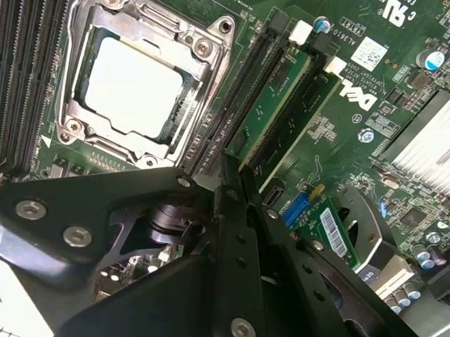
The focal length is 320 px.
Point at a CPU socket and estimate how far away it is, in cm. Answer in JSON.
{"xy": [145, 69], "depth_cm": 15.7}
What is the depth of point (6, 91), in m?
0.18
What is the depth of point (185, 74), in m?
0.16
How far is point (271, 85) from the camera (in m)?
0.16
